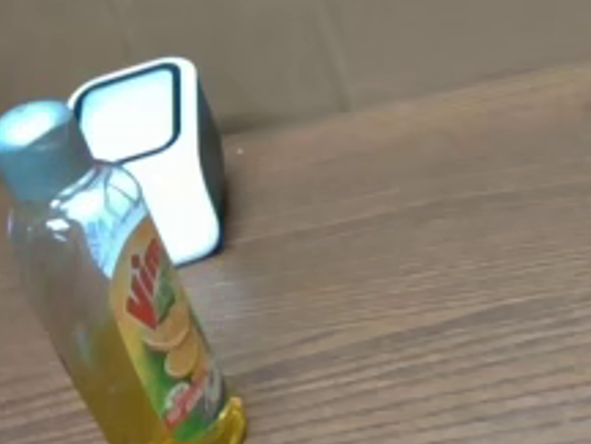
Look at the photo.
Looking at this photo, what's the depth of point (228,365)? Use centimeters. Approximately 44.1 centimeters
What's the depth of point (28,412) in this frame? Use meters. Approximately 0.466 meters
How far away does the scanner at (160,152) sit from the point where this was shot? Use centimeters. Approximately 52.2 centimeters
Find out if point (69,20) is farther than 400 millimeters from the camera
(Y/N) Y
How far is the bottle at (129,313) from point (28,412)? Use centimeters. Approximately 16.1 centimeters
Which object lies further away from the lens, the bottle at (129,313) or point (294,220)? Point (294,220)
